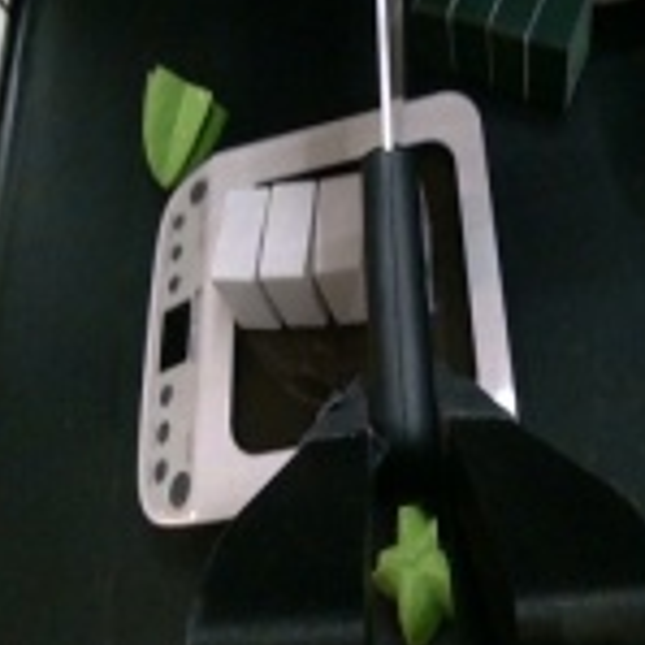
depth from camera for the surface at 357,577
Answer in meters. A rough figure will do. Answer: 0.08 m
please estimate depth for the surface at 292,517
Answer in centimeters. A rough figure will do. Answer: 9 cm
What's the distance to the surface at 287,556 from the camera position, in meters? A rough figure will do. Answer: 0.08 m
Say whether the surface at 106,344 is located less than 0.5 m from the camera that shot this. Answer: yes
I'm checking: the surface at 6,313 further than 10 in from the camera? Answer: yes
